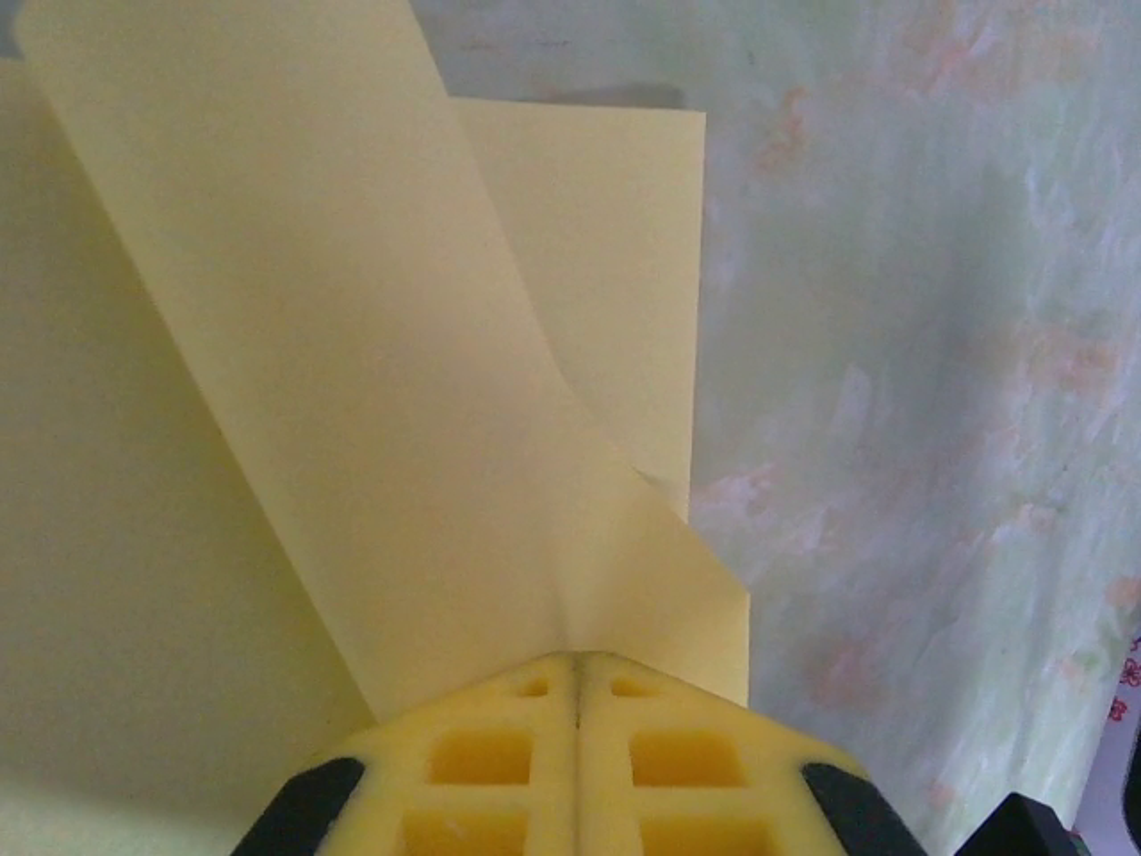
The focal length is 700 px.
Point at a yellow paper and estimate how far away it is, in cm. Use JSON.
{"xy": [279, 161], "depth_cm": 5.2}
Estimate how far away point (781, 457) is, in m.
0.124
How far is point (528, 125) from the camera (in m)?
0.071
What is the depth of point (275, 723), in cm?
7.1
